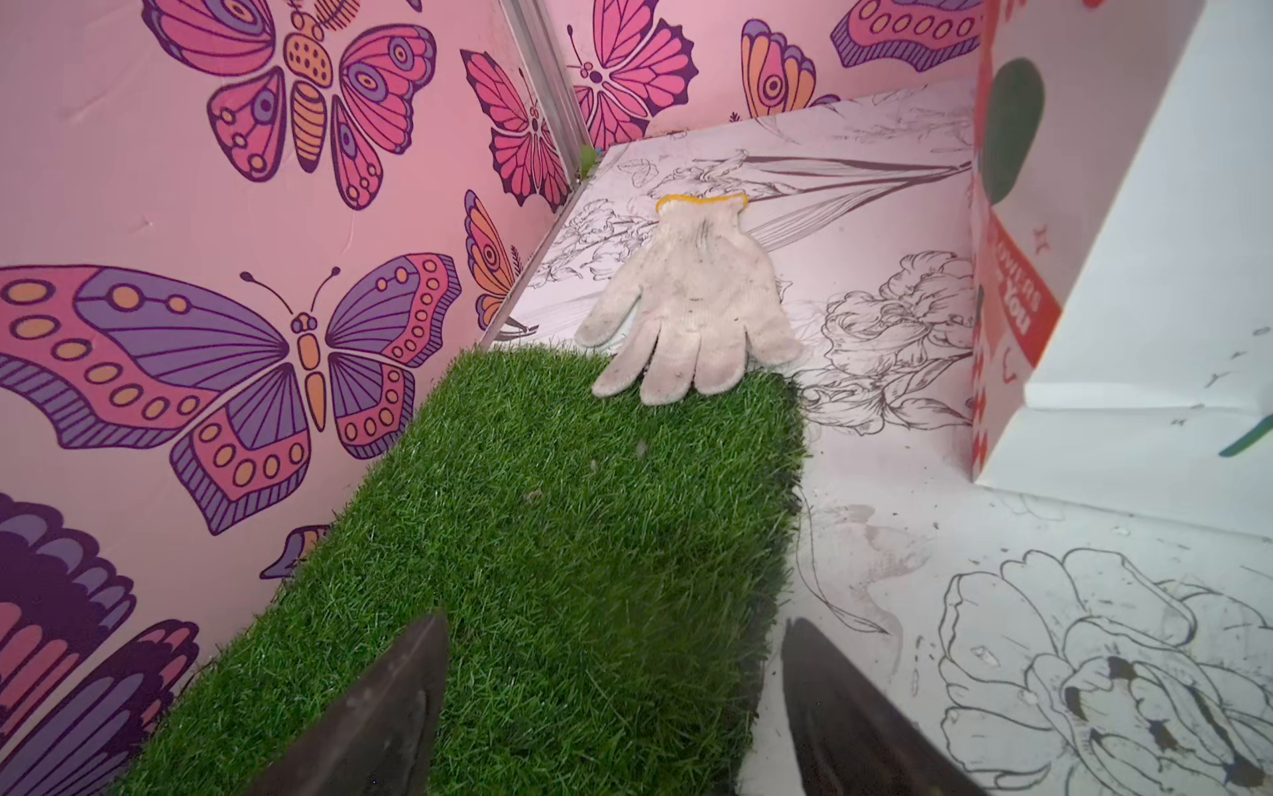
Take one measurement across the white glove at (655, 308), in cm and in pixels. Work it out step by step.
Real span ≈ 14.9 cm
Edges: (574, 339), (772, 265)
Span in the image = √((772 - 574)² + (339 - 265)²) = 211 px
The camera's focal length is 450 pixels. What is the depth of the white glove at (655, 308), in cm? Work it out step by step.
Distance from the camera = focal length · real span / span in the image = 450 · 14.9 / 211 = 31.8 cm
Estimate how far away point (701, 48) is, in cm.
46.4
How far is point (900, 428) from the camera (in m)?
0.221
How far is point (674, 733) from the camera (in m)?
0.171
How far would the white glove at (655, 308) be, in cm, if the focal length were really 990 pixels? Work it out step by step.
Distance from the camera = focal length · real span / span in the image = 990 · 14.9 / 211 = 69.9 cm
